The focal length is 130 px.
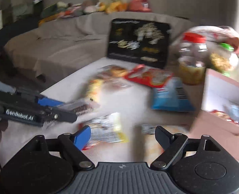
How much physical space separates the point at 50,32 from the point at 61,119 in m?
1.870

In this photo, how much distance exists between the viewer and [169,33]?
13.96 inches

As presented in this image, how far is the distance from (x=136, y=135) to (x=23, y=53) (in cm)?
159.1

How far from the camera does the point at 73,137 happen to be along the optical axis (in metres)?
0.090

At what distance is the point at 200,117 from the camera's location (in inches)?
6.12

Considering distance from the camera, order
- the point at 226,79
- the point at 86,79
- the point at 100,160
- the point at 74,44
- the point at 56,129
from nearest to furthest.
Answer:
the point at 100,160 → the point at 56,129 → the point at 226,79 → the point at 86,79 → the point at 74,44

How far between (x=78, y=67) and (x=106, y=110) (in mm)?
489

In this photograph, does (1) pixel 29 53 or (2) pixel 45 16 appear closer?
(1) pixel 29 53

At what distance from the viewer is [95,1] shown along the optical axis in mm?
1092

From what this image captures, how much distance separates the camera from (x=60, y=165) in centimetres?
5.2

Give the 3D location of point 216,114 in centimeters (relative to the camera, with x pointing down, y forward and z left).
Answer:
(3.6, 20.7, -20.6)

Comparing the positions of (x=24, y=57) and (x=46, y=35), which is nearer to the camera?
(x=24, y=57)

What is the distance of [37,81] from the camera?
1.115m

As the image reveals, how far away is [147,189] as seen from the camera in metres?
0.039

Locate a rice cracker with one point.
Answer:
(152,143)

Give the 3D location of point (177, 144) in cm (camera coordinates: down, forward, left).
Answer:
(3.3, 7.6, -4.0)

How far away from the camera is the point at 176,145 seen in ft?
0.243

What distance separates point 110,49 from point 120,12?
2.543 ft
